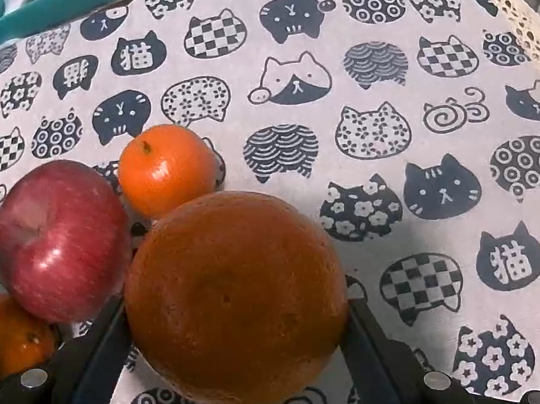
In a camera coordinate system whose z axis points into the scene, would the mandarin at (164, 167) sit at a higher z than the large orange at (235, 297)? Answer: yes
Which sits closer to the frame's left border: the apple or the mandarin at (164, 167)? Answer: the apple
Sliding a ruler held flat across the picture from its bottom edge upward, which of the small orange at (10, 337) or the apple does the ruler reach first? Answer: the small orange
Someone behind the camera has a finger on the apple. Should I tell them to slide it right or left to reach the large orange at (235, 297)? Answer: right
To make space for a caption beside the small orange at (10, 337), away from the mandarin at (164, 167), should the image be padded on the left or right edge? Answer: left
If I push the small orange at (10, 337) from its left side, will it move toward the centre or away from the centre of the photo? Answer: toward the centre
